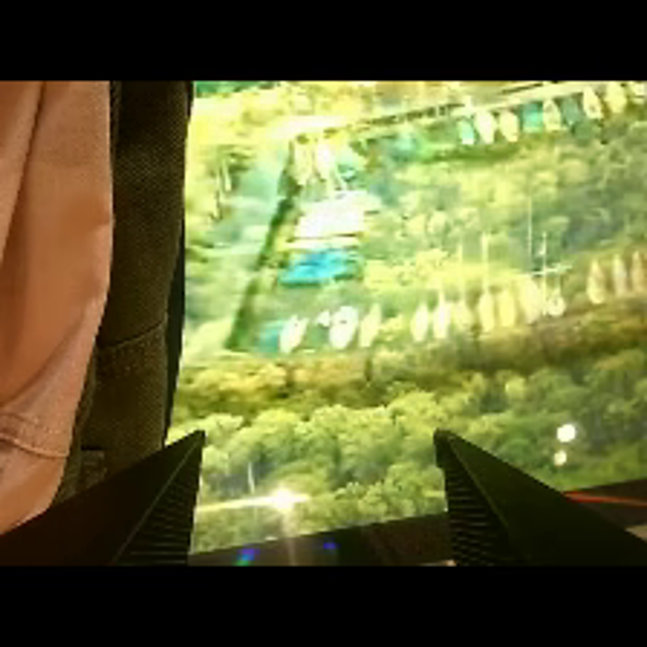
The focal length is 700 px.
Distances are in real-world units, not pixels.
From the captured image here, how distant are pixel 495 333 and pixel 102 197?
273mm

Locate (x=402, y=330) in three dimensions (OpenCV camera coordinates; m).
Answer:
(0.056, -0.003, 0.389)

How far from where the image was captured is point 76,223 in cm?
18.3

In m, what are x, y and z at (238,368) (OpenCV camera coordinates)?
(-0.035, 0.018, 0.380)

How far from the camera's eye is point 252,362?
0.380 meters

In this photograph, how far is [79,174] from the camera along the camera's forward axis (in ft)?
0.590

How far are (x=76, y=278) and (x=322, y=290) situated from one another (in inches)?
7.88

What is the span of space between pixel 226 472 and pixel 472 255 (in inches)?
7.23

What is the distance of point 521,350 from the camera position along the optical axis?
405 mm

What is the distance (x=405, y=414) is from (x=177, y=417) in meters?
0.130

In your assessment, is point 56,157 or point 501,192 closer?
point 56,157

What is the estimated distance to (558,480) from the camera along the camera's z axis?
0.433 meters

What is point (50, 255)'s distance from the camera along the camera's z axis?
0.604 ft

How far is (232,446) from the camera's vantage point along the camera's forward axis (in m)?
0.392

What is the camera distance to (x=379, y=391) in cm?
39.7

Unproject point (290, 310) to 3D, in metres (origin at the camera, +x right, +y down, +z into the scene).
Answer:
(-0.006, -0.013, 0.374)

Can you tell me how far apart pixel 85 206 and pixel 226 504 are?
9.98 inches

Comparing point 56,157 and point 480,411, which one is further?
point 480,411

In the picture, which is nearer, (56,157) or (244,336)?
(56,157)

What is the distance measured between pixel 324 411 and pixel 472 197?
0.469 feet

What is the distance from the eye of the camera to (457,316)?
1.286ft
